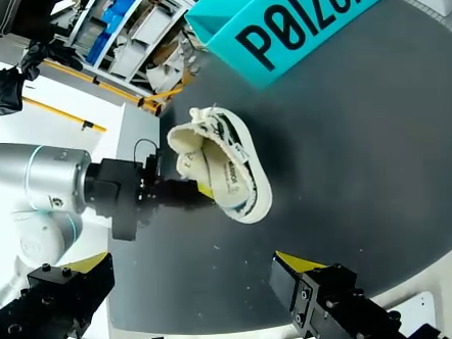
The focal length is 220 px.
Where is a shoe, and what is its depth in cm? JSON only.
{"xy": [218, 160], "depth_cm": 35.2}
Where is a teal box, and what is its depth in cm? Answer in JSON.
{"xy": [292, 20], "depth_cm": 26.1}
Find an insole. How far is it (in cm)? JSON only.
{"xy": [229, 188], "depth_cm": 33.1}
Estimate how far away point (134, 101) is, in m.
2.250
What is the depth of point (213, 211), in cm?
40.9
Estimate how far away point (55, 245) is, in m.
0.272
